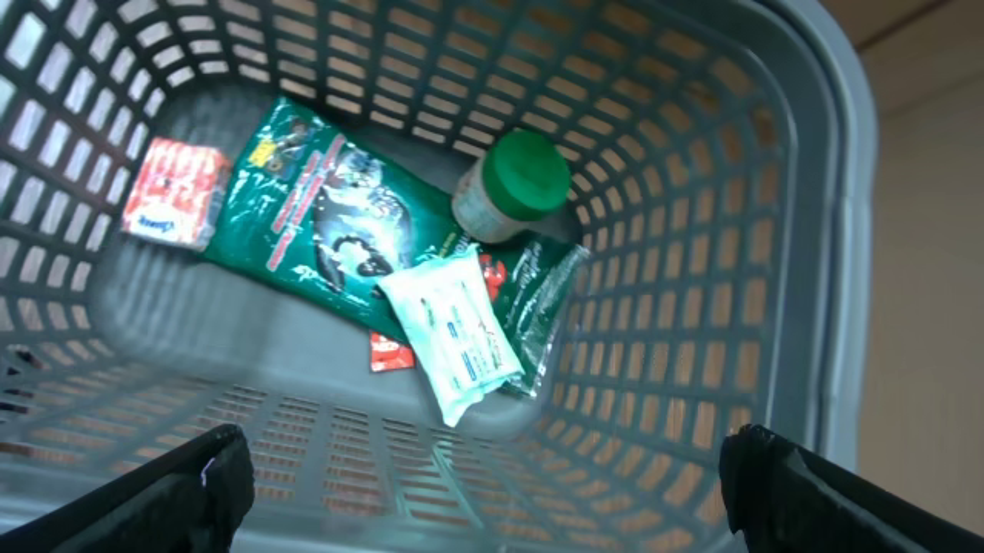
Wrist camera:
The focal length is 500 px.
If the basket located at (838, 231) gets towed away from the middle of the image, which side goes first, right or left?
right

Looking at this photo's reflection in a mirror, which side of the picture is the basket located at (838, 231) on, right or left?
left

